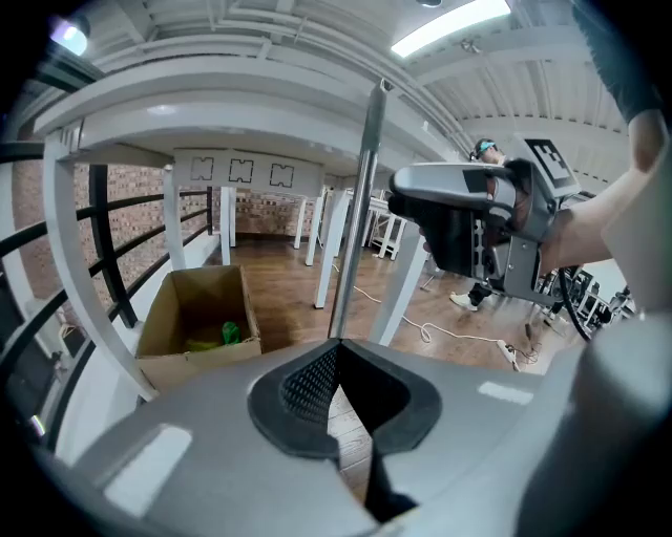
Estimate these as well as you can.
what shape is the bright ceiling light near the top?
it's a long, thin rectangle.
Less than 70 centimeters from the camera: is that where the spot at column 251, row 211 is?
no
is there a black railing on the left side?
yes, a black railing runs along the left side.
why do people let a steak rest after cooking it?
resting helps the meat hold on to its juices when you cut it.
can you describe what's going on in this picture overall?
it's a fisheye view from a gripper in a big indoor room with a wood floor, brick walls and white furniture. a person's arm reaches in from the right near another handheld device, and there's a cardboard box with a few things in it on the left. someone else is in the background.
